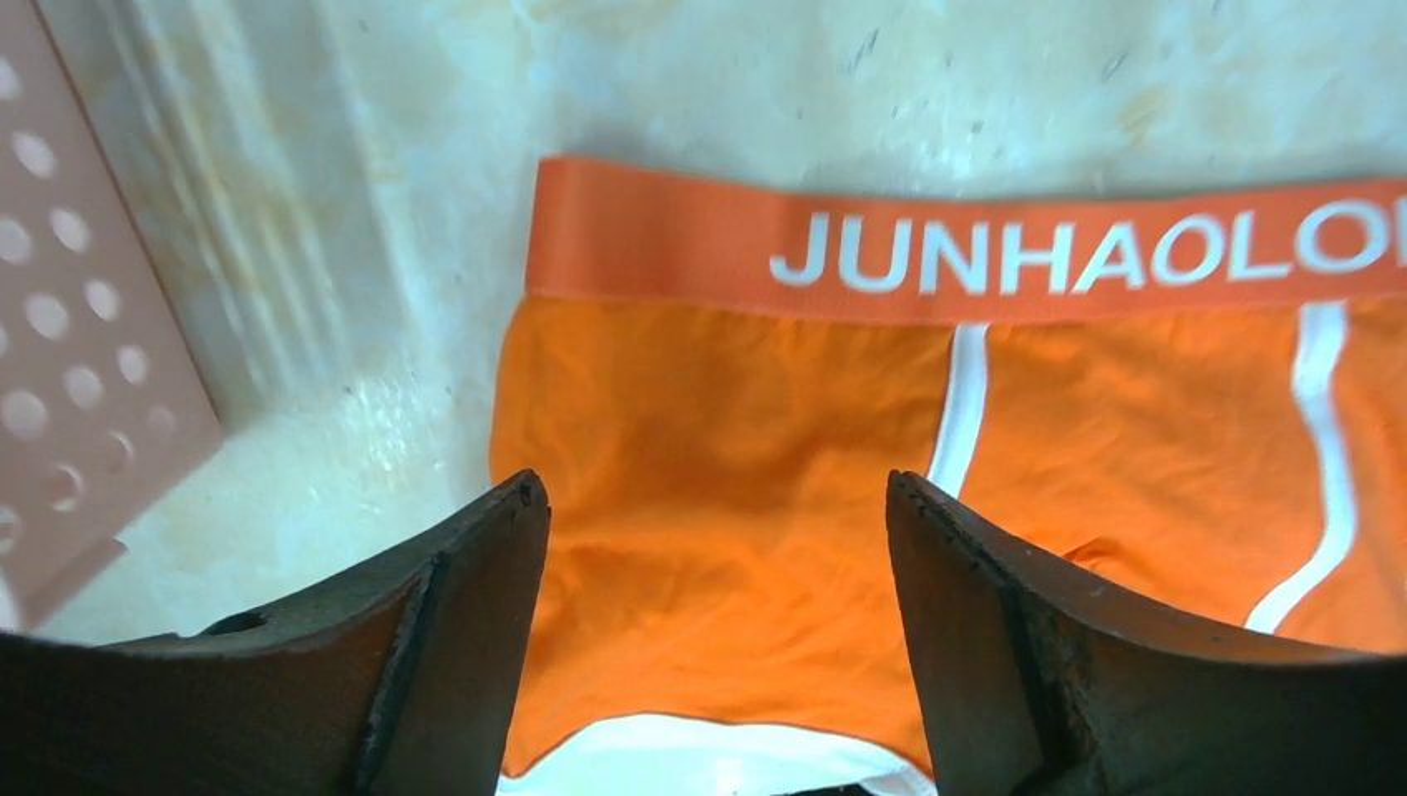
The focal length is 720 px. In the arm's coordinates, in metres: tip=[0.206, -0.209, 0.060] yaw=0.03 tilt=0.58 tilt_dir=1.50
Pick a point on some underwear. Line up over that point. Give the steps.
Underwear: pixel (1120, 360)
Going straight down, the gripper lands at: (705, 432)
Error right in the image ~ 0.108 m
Error up in the image ~ 0.019 m
Image right, in the arm's axes = (cos(yaw), sin(yaw)) = (cos(0.03), sin(0.03)) = (1.000, 0.030)
Image up, in the arm's axes = (-sin(yaw), cos(yaw)) = (-0.030, 1.000)
Move = error right * image right + error up * image up = 0.108 * (1.000, 0.030) + 0.019 * (-0.030, 1.000) = (0.107, 0.022) m
Goal = tip + move = (0.206, -0.209) + (0.107, 0.022) = (0.313, -0.187) m
Distance to move = sqrt(0.107**2 + 0.022**2) = 0.109 m
Lined up already (within 0.02 m)? 0.109 >= 0.02, so no
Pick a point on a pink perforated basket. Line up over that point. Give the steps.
Pink perforated basket: pixel (110, 430)
Going straight down, the gripper lands at: (705, 432)
Error right in the image ~ -0.124 m
Error up in the image ~ 0.014 m
Image right, in the arm's axes = (cos(yaw), sin(yaw)) = (cos(0.03), sin(0.03)) = (1.000, 0.030)
Image up, in the arm's axes = (-sin(yaw), cos(yaw)) = (-0.030, 1.000)
Move = error right * image right + error up * image up = -0.124 * (1.000, 0.030) + 0.014 * (-0.030, 1.000) = (-0.124, 0.010) m
Goal = tip + move = (0.206, -0.209) + (-0.124, 0.010) = (0.082, -0.199) m
Distance to move = sqrt((-0.124)**2 + 0.010**2) = 0.124 m
Lined up already (within 0.02 m)? 0.124 >= 0.02, so no
